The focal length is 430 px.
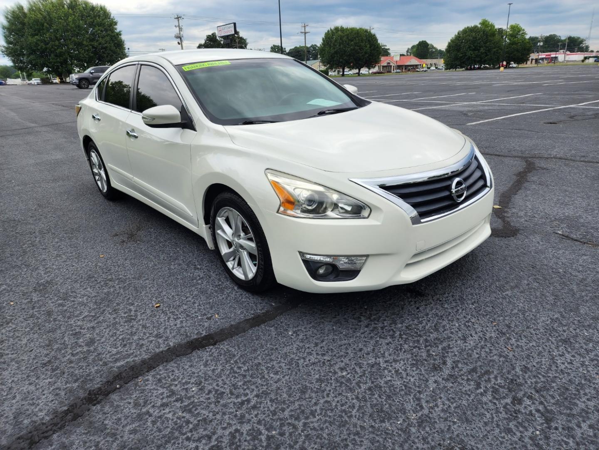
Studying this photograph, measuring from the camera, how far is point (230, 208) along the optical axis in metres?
2.86

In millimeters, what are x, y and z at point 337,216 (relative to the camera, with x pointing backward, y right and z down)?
(-2340, 203, -46)

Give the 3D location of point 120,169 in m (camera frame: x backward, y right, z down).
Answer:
(-4.42, -1.82, -0.57)

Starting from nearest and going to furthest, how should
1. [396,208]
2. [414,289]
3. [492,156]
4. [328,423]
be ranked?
[328,423]
[396,208]
[414,289]
[492,156]

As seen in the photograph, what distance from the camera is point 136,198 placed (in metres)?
4.27

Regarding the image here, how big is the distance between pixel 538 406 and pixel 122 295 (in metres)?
2.63

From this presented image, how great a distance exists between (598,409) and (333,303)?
4.81 feet

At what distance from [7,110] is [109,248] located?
1927 cm

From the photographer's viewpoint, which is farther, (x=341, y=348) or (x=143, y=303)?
(x=143, y=303)

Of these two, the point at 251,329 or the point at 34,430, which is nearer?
the point at 34,430

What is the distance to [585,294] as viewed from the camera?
9.28ft

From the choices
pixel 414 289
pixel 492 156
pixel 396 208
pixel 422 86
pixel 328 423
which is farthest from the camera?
pixel 422 86

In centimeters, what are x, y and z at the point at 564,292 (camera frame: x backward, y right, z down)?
(-286, 175, 45)

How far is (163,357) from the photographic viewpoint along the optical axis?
2.41 metres

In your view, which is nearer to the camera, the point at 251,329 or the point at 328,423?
the point at 328,423

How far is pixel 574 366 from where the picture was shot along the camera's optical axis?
2211 millimetres

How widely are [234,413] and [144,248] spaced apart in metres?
2.25

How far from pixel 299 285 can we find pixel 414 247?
70 cm

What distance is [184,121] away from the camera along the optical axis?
3148 mm

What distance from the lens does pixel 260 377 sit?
2.24m

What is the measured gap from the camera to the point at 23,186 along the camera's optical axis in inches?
240

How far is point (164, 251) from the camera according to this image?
12.4 ft

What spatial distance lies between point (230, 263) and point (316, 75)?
211 cm
